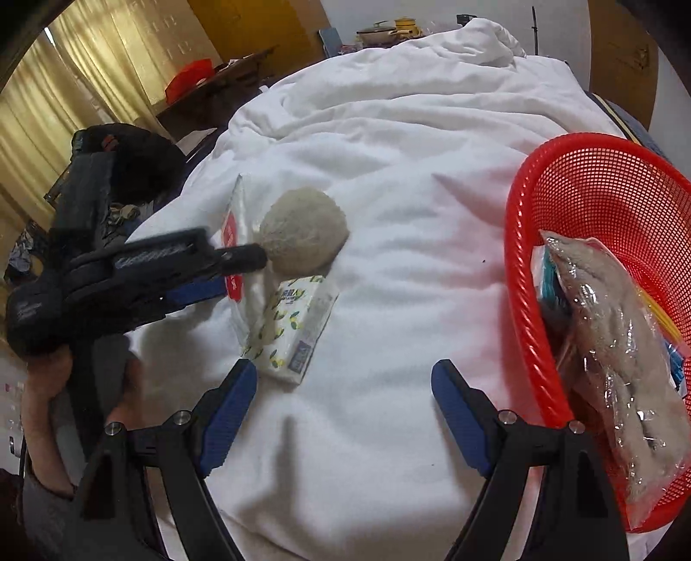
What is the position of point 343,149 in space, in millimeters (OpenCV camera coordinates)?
(-1, -159, 272)

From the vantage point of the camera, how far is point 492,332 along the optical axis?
0.15 m

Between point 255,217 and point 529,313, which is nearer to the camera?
point 529,313

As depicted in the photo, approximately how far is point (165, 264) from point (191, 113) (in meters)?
2.26

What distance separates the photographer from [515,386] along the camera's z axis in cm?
12.6

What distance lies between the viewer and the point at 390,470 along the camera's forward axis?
10.7 centimetres

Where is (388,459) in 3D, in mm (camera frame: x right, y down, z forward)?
(22, 84, 112)

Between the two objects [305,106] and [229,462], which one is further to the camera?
[305,106]

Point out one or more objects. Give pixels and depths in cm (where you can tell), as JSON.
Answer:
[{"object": "wipes pack", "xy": [242, 225]}, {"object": "red mesh basket", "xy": [531, 302]}, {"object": "cluttered desk", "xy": [207, 82], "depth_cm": 113.0}, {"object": "ball", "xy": [304, 235], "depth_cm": 18.8}, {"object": "lemon-print tissue pack", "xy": [293, 327], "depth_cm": 16.6}]

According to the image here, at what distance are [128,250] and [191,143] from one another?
1.53 metres

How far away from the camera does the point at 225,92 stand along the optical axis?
1316 millimetres

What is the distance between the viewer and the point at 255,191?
0.803 feet

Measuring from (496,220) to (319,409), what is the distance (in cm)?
19.5

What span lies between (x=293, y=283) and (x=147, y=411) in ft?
0.55

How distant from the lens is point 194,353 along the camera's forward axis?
18.8cm

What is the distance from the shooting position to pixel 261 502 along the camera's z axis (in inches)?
4.44

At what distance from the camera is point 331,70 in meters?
0.46

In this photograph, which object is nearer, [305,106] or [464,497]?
[464,497]
